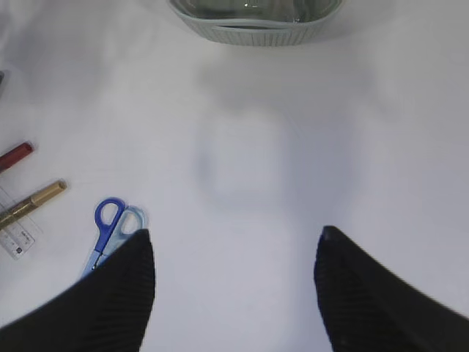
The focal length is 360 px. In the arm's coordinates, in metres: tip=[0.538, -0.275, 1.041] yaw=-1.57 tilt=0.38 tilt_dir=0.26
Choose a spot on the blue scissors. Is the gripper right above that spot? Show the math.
Blue scissors: at (113, 236)
Going straight down, the gripper lands at: (253, 173)
Offset right in the image ≈ -0.144 m
Offset up in the image ≈ -0.064 m
Image right, in the arm's axes = (cos(yaw), sin(yaw)) = (cos(-1.57), sin(-1.57)) = (0.001, -1.000)
Image up, in the arm's axes = (-sin(yaw), cos(yaw)) = (1.000, 0.001)
Move = offset right * image right + offset up * image up = -0.144 * (0.001, -1.000) + (-0.064) * (1.000, 0.001) = (-0.064, 0.144) m
Goal = tip + move = (0.538, -0.275) + (-0.064, 0.144) = (0.474, -0.131) m
Length of the move = sqrt((-0.064)^2 + 0.144^2) = 0.158 m
Lined up (within 0.02 m)? 0.158 >= 0.02, so no
